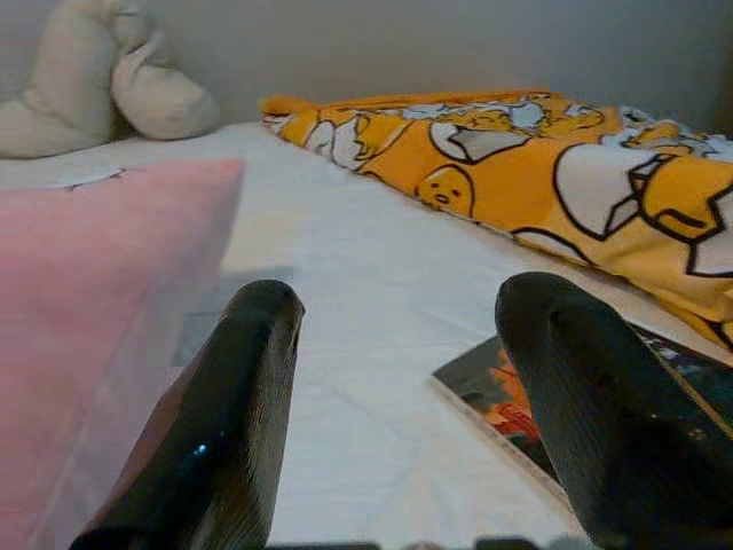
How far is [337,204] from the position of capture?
66.0 centimetres

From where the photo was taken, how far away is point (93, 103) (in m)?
1.011

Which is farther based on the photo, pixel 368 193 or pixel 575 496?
pixel 368 193

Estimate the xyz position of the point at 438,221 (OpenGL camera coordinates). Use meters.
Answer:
(0.090, 0.063, -0.581)

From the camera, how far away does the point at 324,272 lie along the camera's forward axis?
0.488 m

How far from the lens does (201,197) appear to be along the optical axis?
347mm

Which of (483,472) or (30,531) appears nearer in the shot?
(30,531)

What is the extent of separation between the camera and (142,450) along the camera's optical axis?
61mm

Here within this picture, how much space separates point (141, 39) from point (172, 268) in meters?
0.937

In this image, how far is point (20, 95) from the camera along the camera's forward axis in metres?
1.014

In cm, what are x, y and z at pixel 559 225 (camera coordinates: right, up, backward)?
(19.0, 4.6, -45.8)

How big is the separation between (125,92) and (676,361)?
1.098 meters

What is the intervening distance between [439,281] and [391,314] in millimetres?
72

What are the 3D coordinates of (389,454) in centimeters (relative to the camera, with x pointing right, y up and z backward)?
(1.4, -10.8, -27.9)

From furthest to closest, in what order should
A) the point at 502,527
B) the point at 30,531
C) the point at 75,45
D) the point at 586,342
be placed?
the point at 75,45, the point at 502,527, the point at 30,531, the point at 586,342

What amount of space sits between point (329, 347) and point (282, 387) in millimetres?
293

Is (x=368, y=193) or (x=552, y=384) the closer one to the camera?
(x=552, y=384)

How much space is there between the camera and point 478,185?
556 millimetres

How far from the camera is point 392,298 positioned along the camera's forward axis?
0.433 meters

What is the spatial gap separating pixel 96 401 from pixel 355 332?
21.1 cm

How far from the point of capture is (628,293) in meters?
0.400

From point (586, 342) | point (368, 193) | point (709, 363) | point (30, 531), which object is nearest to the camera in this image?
point (586, 342)

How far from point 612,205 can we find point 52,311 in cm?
42.6
